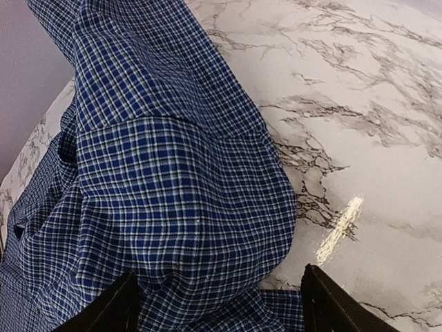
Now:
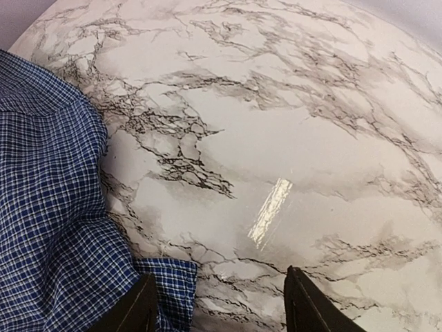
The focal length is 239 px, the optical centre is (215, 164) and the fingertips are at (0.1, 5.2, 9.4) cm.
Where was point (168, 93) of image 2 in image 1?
[288, 120]
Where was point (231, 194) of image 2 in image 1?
[354, 236]
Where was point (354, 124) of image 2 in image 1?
out of view
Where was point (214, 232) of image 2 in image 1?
[334, 274]
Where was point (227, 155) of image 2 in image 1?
[353, 194]
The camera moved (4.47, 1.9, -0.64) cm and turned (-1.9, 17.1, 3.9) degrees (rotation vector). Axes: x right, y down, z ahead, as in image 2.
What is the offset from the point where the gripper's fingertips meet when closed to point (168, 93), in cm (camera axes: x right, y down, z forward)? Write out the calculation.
In image 1: (288, 120)
Lens distortion: too large to triangulate
Depth ~ 22.0 cm
Right of the camera ~ -4.5 cm
Down from the camera ~ -6.8 cm
From the fingertips = (right, down, depth) - fingertips = (-4.5, -6.8, 22.0) - (0.1, 5.2, 9.4) = (-4.6, -12.0, 12.6) cm
If I closed now, would that point be between the fingertips? no
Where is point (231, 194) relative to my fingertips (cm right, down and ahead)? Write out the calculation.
In image 1: (354, 236)
Lens distortion: too large to triangulate
Depth ~ 18.0 cm
Right of the camera = (x - centre x) * depth / focal length = (231 - 215) * 18.0 / 239 = 1.2 cm
Down from the camera = (y - centre y) * depth / focal length = (194 - 164) * 18.0 / 239 = 2.3 cm
From the fingertips = (right, down, depth) - fingertips = (1.2, 2.3, 18.0) - (0.1, 5.2, 9.4) = (1.1, -2.9, 8.6) cm
If I closed now, would that point be between the fingertips? no
